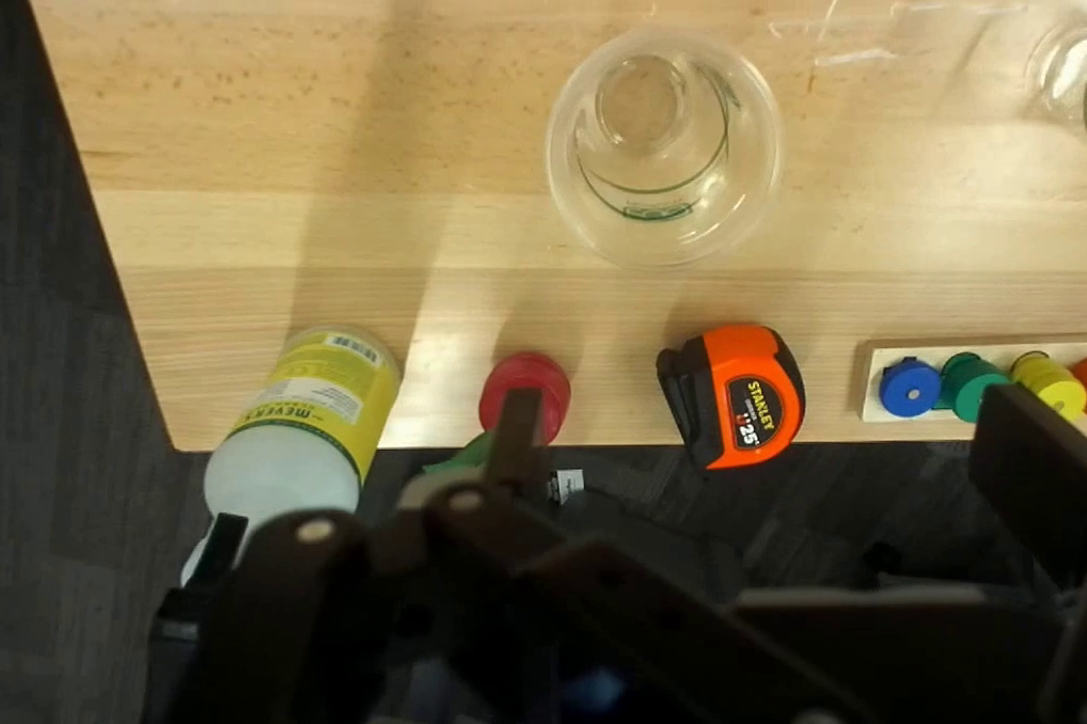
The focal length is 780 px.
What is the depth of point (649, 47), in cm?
39.3
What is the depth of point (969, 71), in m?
0.414
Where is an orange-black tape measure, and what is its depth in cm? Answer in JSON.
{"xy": [733, 375], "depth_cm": 43.9}
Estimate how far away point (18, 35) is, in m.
1.126
